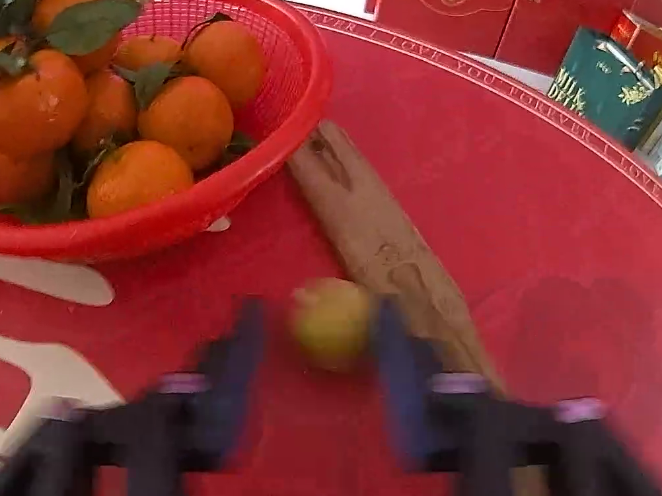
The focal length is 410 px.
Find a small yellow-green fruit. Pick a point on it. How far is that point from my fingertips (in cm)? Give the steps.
Where the fingertips would meet: pixel (322, 313), depth ≈ 12.9 cm
Small yellow-green fruit: pixel (331, 322), depth ≈ 11.2 cm
Ahead = object depth - fingertip depth = 11.2 - 12.9 = -1.7 cm
Right of the fingertips ≈ 0.2 cm
Down from the fingertips ≈ -0.2 cm
Total distance = √(ahead² + right² + down²) = √((-1.7)² + 0.2² + (-0.2)²) = 1.7 cm
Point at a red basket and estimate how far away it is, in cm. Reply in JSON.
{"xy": [211, 205], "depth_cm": 10.0}
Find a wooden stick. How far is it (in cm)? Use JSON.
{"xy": [382, 238], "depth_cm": 14.8}
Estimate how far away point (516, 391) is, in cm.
12.1
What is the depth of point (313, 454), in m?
0.105
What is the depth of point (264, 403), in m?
0.114
